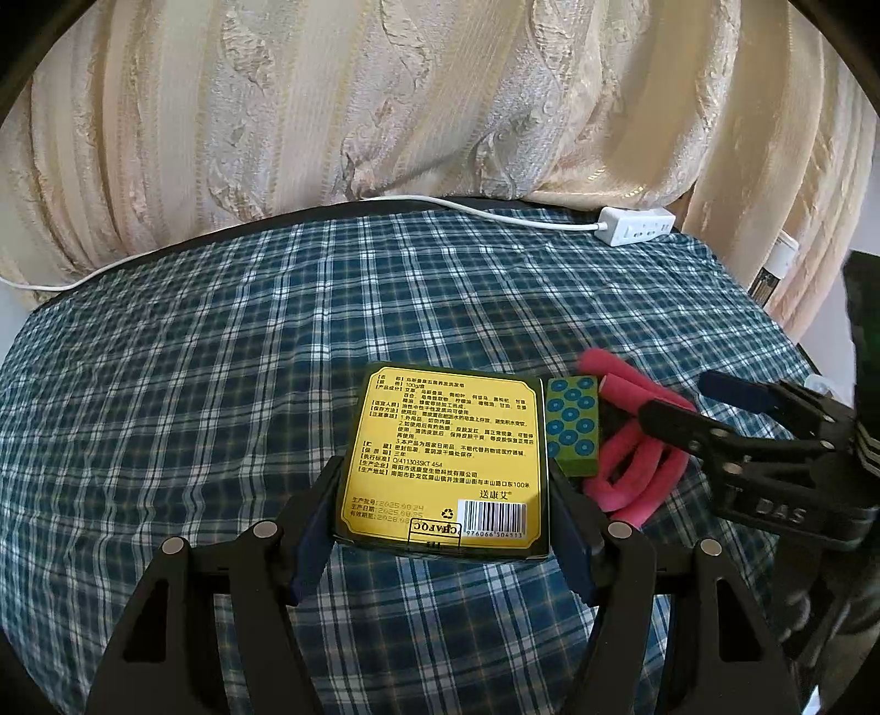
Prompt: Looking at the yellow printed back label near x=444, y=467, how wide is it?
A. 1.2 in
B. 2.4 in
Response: B

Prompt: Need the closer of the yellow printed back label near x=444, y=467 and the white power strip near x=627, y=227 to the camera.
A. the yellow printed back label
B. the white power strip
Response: A

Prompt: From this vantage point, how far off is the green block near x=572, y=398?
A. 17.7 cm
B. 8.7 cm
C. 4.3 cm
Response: A

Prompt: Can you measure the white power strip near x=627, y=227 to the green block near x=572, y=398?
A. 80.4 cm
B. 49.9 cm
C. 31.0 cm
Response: C

